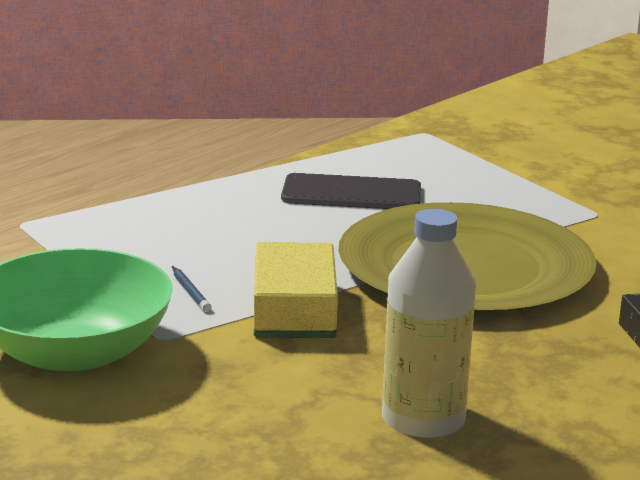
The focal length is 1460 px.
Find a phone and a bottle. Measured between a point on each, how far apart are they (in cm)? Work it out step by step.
Phone: pixel (350, 191), depth ≈ 149.9 cm
Bottle: pixel (429, 332), depth ≈ 105.1 cm
Gap in the image plane ≈ 12.5 cm
Depth gap = 149.9 − 105.1 = 44.8 cm
Total distance = √(gap in the image plane² + depth gap²) = √(12.5² + 44.8²) = 46.5 cm
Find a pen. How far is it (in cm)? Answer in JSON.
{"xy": [191, 289], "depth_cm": 128.4}
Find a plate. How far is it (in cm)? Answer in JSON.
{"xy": [490, 246], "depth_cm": 139.3}
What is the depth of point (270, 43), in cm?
409.4
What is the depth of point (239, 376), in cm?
116.3
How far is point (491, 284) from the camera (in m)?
1.317
